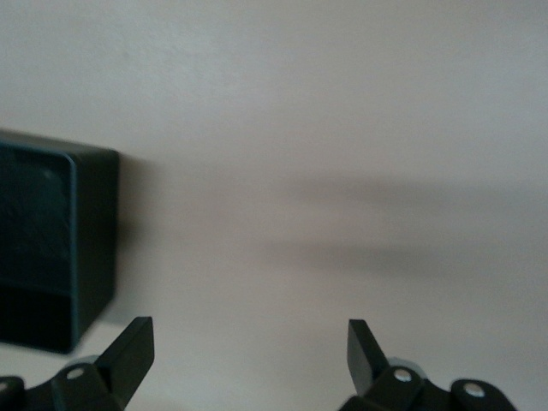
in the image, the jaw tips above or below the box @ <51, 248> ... below
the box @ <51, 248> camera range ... 454 millimetres
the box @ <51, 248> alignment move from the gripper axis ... left: 297 millimetres, then down: 32 millimetres
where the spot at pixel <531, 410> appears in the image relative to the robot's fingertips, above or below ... below
